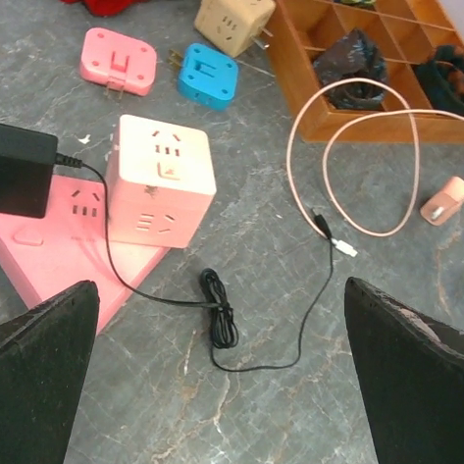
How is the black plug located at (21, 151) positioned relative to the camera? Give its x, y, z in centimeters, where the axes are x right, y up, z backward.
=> -11.2, 4.7, -23.1
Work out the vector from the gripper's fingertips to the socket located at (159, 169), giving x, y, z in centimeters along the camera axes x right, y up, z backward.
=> -3.7, 5.8, -10.0
